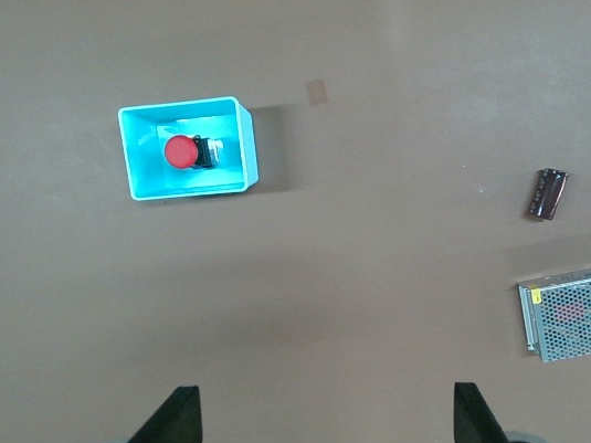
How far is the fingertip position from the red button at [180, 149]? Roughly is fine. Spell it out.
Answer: Four hundred seven millimetres.
